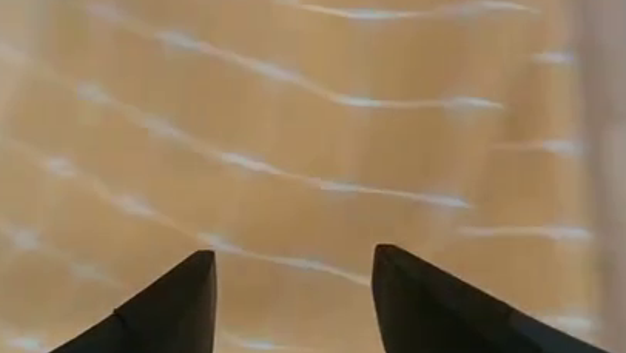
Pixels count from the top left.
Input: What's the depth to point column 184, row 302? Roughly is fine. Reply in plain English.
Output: Around 3 inches.
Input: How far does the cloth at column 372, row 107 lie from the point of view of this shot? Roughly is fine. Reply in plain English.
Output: It's about 8 inches away.
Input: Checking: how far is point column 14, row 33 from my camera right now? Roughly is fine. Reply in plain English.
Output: I'd estimate 7 inches.
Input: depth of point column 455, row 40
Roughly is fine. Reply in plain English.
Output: 8 inches, roughly.
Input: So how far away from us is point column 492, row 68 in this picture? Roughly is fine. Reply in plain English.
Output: It's about 8 inches away.
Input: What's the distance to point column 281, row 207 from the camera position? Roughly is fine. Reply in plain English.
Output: I'd say 8 inches.
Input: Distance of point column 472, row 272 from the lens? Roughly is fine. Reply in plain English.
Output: The camera is 8 inches from point column 472, row 272.
